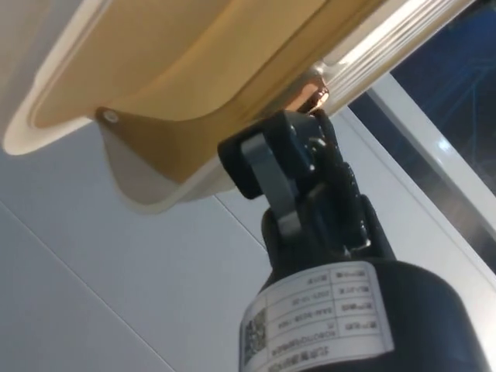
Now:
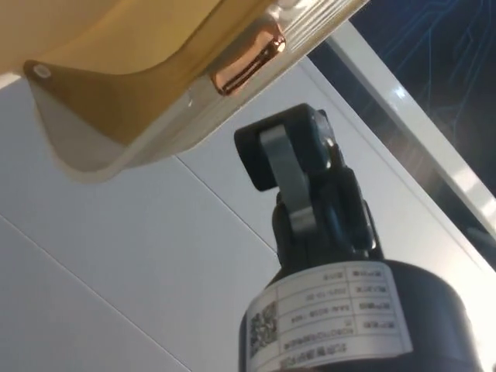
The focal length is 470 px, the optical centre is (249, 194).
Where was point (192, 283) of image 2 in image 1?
[228, 326]
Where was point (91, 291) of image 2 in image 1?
[130, 328]
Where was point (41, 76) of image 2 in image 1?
[110, 120]
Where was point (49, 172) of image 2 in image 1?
[99, 210]
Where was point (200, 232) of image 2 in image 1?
[238, 275]
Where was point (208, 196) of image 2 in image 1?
[248, 239]
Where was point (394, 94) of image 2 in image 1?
[437, 145]
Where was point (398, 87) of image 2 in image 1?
[441, 140]
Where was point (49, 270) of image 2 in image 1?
[92, 305]
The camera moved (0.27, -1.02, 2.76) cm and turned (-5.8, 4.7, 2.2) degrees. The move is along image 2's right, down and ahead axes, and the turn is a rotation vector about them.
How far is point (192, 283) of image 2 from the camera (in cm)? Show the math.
In image 1: (228, 326)
Lens distortion: small
Corrected for the turn = (228, 326) rotated by (5.8, -4.7, -2.2) degrees = (194, 278)
Disparity in y = 278 - 283 = -5 px, too small to triangulate
Estimated depth ≈ 136.0 cm
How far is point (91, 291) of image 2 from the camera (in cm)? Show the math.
In image 1: (130, 328)
Lens distortion: small
Corrected for the turn = (130, 328) rotated by (5.8, -4.7, -2.2) degrees = (96, 286)
Disparity in x = 96 - 91 = 5 px, too small to triangulate
Estimated depth ≈ 130.9 cm
